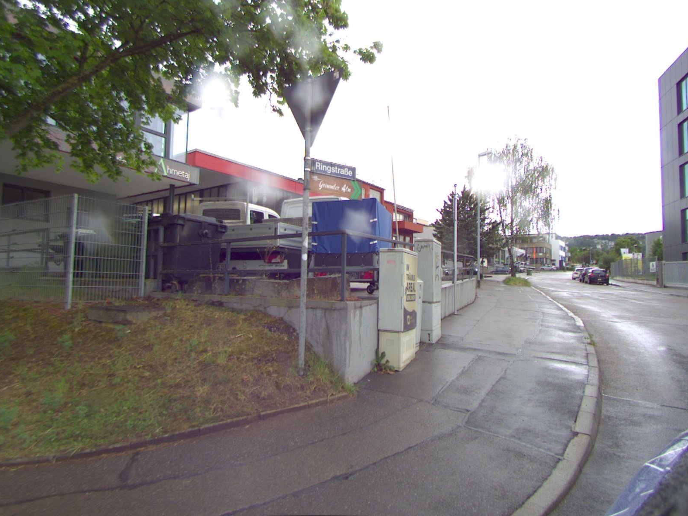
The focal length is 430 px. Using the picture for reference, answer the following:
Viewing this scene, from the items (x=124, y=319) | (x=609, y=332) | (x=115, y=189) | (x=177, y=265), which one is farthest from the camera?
(x=115, y=189)

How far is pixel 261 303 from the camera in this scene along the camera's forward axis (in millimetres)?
5091

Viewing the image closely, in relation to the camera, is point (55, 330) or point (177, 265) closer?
point (55, 330)

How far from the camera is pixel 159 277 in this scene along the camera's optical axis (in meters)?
6.44

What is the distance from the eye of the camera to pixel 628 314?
46.4 ft

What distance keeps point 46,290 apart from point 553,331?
9.48 meters

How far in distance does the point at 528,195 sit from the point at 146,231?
43759 millimetres

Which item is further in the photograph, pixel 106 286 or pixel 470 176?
pixel 470 176

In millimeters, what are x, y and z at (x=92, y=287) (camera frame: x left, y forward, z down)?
(3907, 6393, 435)

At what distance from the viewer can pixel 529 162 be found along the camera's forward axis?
41.2m

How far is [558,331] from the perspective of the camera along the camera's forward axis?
8.84 meters

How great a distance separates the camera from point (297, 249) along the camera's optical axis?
8.02 m

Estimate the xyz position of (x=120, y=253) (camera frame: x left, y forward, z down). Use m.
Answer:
(3.31, 6.11, -0.06)

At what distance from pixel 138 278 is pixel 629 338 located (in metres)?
9.47

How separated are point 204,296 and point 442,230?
3648cm

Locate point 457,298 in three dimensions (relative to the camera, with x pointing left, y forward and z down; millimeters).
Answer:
(-2830, 10900, 978)

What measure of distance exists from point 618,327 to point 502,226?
32739mm

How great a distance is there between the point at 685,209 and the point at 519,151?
16.4 meters

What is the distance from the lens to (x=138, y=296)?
633cm

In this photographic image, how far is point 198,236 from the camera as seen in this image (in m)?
6.72

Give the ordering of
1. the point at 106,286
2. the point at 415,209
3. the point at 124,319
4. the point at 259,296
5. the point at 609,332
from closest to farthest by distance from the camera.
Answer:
the point at 124,319 < the point at 259,296 < the point at 106,286 < the point at 609,332 < the point at 415,209

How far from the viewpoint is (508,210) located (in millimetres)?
41143
